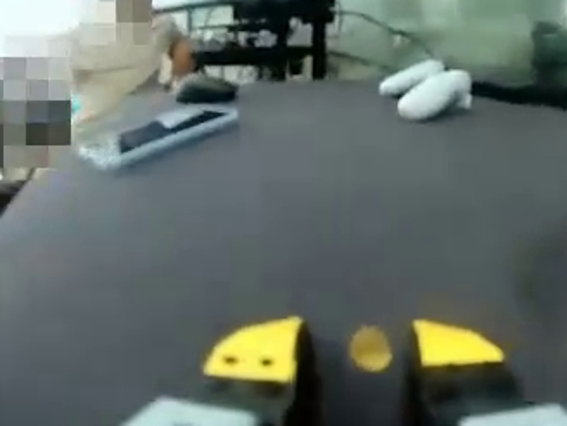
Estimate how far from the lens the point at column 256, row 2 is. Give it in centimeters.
Estimated at 64.9 cm.
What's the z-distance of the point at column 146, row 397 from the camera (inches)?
Approximately 4.3 in.
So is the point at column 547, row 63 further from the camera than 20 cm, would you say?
yes
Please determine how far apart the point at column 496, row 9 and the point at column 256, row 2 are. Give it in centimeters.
50.1 cm
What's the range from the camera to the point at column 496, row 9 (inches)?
I'd say 22.0 in.
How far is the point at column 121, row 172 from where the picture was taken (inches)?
It's about 11.0 in away.
